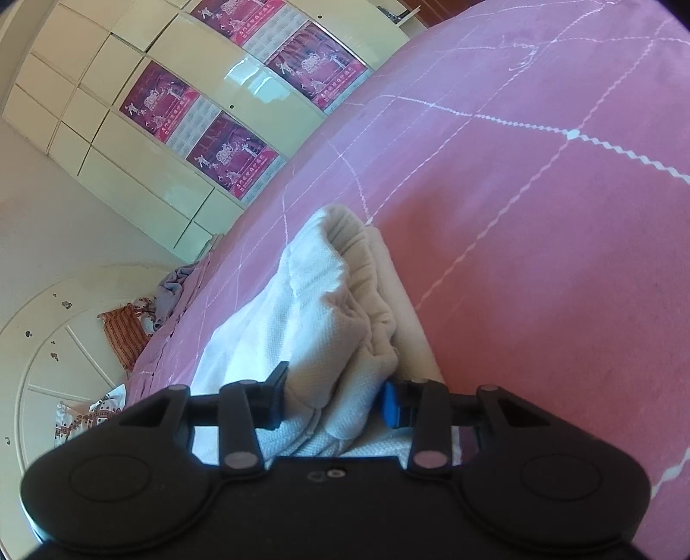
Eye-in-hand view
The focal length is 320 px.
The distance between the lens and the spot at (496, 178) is 16.9 cm.
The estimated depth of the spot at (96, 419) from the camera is 71.9 cm.
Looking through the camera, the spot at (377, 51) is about 147.1 cm away.
